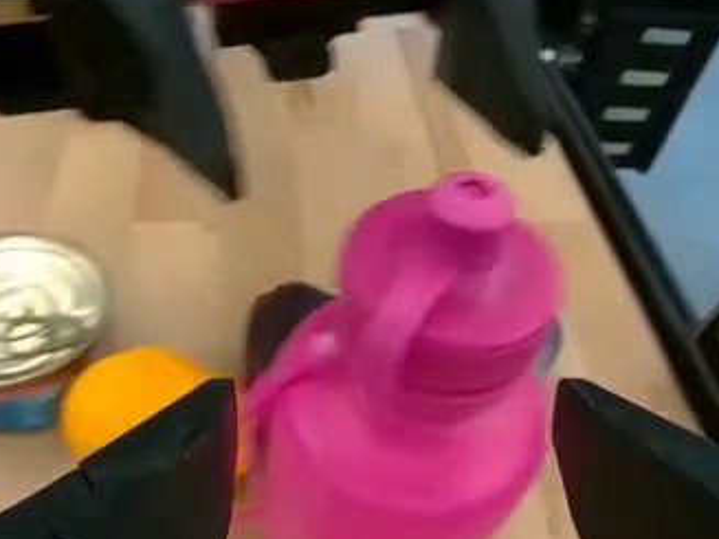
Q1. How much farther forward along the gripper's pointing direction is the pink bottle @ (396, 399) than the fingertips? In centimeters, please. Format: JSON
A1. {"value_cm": 4.0}

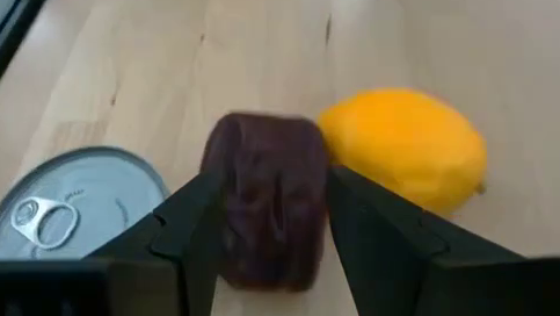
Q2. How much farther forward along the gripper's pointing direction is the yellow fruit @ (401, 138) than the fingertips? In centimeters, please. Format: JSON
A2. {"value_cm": 5.0}

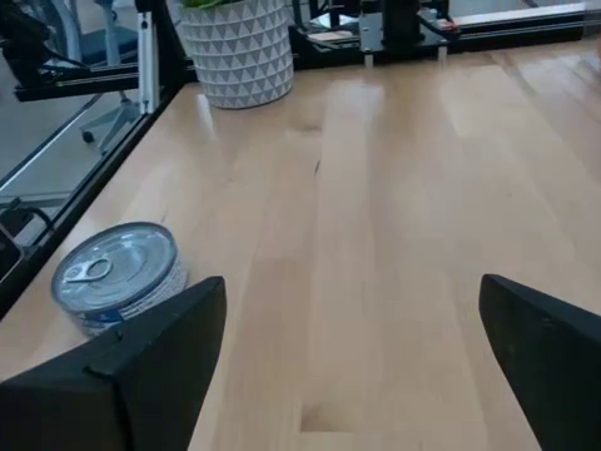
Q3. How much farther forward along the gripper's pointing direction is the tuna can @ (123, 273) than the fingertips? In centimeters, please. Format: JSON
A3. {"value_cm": 15.0}

